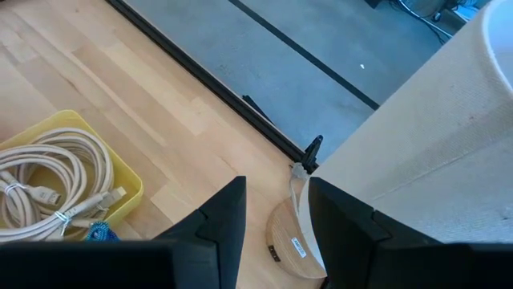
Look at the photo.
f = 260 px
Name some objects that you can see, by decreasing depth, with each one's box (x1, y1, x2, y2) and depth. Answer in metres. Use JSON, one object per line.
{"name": "black clamp", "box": [301, 135, 323, 174], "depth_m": 0.508}
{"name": "coiled white cable", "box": [289, 162, 309, 219], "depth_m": 0.506}
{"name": "coiled white cable", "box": [0, 128, 123, 242], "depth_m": 0.433}
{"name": "yellow plastic bin", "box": [0, 110, 143, 226], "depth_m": 0.416}

